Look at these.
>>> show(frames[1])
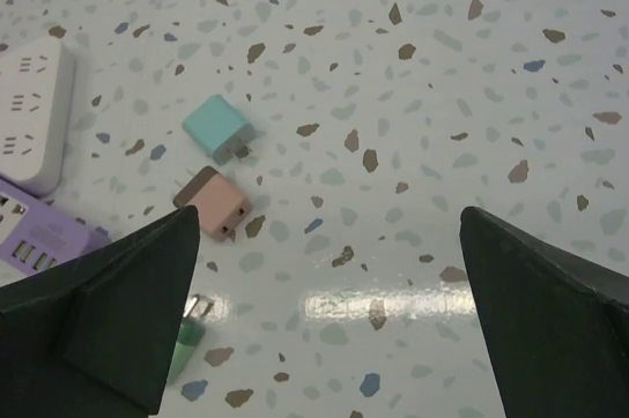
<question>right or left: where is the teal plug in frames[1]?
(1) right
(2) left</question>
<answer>2</answer>
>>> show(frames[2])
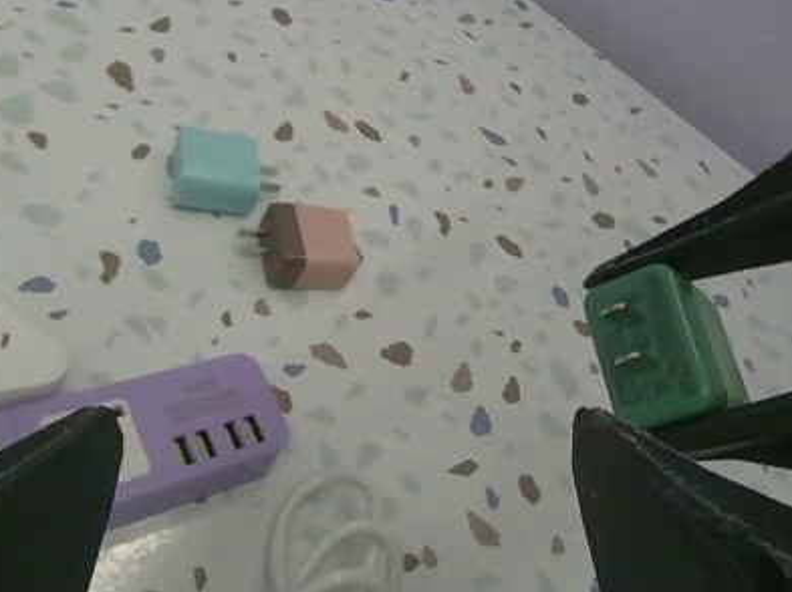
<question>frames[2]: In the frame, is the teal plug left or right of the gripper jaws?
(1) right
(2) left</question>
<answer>1</answer>
